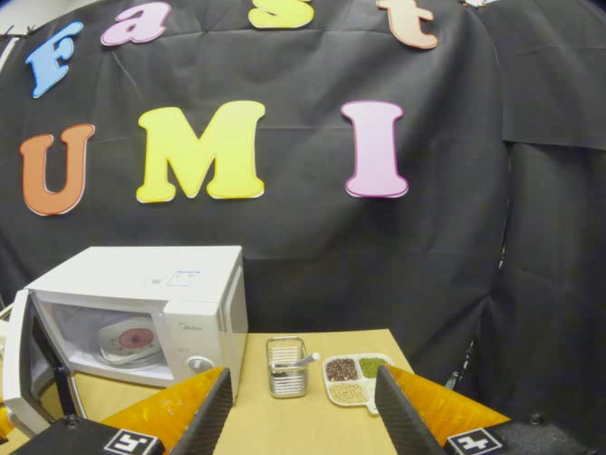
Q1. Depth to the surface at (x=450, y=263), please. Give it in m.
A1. The camera sees the surface at (x=450, y=263) at a depth of 0.83 meters.

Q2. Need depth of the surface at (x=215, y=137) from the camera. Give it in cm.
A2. The surface at (x=215, y=137) appears at a camera distance of 74 centimeters.

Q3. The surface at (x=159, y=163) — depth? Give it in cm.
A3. The surface at (x=159, y=163) appears at a camera distance of 72 centimeters.

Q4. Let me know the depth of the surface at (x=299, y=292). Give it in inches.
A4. In this image, the depth of the surface at (x=299, y=292) is roughly 33 inches.

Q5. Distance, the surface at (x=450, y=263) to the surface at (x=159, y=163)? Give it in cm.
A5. The real-world distance between the surface at (x=450, y=263) and the surface at (x=159, y=163) is approximately 93 centimeters.

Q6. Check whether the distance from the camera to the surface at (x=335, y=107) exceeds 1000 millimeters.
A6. No

